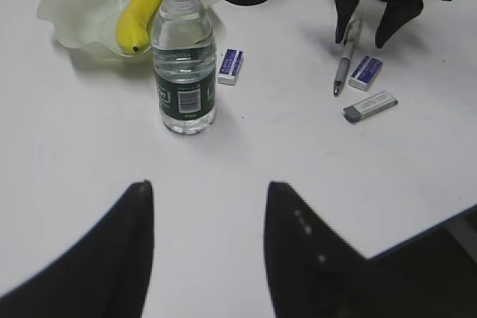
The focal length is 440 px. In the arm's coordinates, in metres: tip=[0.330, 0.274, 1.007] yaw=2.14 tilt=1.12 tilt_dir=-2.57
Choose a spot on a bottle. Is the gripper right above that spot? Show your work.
Bottle: at (183, 40)
Spot straight below the gripper: below the picture
Error right in the picture ≈ -0.017 m
Error up in the picture ≈ 0.218 m
Picture right, in the arm's axes = (cos(yaw), sin(yaw)) = (cos(2.14), sin(2.14)) = (-0.539, 0.842)
Picture up, in the arm's axes = (-sin(yaw), cos(yaw)) = (-0.842, -0.539)
Move = error right · picture right + error up · picture up = -0.017 · (-0.539, 0.842) + 0.218 · (-0.842, -0.539) = (-0.174, -0.132) m
Goal = tip + move = (0.330, 0.274) + (-0.174, -0.132) = (0.156, 0.142) m
Length of the move = √((-0.174)² + (-0.132)²) = 0.218 m
Lined up (within 0.02 m)? 0.218 ≥ 0.02, so no
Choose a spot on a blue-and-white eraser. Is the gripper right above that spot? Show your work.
Blue-and-white eraser: at (232, 60)
Spot straight below the gripper: below the picture
Error right in the picture ≈ 0.032 m
Error up in the picture ≈ 0.315 m
Picture right, in the arm's axes = (cos(yaw), sin(yaw)) = (cos(2.14), sin(2.14)) = (-0.539, 0.842)
Picture up, in the arm's axes = (-sin(yaw), cos(yaw)) = (-0.842, -0.539)
Move = error right · picture right + error up · picture up = 0.032 · (-0.539, 0.842) + 0.315 · (-0.842, -0.539) = (-0.282, -0.143) m
Goal = tip + move = (0.330, 0.274) + (-0.282, -0.143) = (0.048, 0.131) m
Length of the move = √((-0.282)² + (-0.143)²) = 0.316 m
Lined up (within 0.02 m)? 0.316 ≥ 0.02, so no
